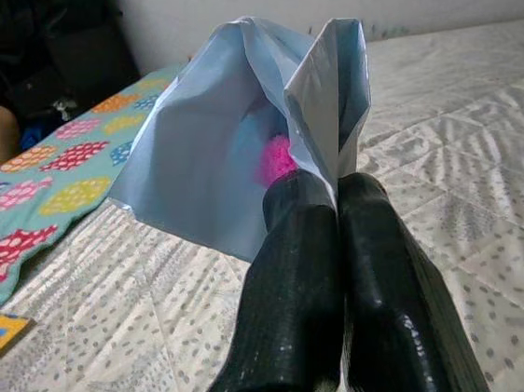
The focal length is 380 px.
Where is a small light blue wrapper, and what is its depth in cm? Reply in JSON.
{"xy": [232, 155], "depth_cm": 12.0}
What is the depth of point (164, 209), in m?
0.104
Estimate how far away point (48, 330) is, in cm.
44.7
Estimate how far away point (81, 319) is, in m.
0.448
